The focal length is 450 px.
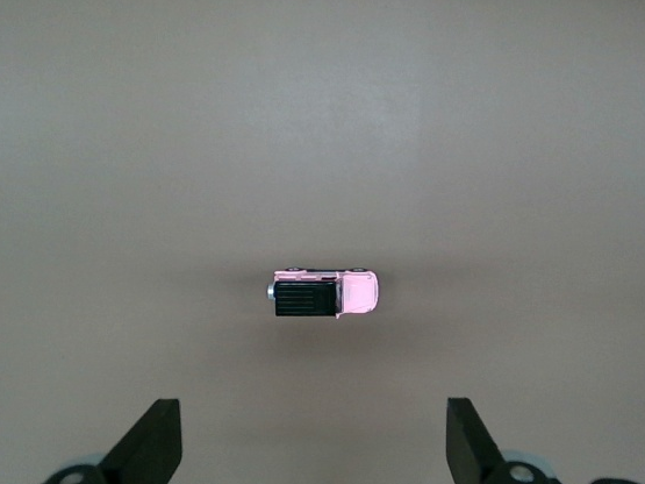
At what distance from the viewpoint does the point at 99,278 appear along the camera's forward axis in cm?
58.3

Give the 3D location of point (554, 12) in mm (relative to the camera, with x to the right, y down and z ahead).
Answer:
(270, -267, 504)

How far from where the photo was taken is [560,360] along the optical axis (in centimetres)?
56.5

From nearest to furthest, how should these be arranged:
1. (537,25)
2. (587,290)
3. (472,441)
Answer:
(472,441) < (537,25) < (587,290)

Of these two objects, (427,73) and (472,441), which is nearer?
(472,441)

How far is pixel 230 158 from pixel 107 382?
0.336 meters

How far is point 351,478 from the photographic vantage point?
605 millimetres

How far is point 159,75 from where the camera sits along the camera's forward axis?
0.541m

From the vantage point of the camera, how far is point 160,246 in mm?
573

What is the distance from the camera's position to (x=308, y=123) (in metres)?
0.540

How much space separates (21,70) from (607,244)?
744 mm

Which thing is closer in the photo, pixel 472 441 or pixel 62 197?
pixel 472 441

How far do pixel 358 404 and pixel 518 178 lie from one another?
13.82 inches

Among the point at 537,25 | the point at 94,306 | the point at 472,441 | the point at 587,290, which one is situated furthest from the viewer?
the point at 94,306

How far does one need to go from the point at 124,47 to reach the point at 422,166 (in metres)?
0.381

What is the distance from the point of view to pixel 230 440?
60.6cm

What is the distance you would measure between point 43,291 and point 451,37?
595 mm

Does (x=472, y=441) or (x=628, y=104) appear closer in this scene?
(x=472, y=441)

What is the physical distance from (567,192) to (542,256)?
84 mm

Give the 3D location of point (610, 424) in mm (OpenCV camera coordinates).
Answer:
(380, 240, 574)

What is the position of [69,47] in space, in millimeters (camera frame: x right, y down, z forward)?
(-300, -231, 541)

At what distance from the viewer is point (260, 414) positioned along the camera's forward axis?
1.964 feet

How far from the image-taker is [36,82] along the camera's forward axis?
55.0 centimetres
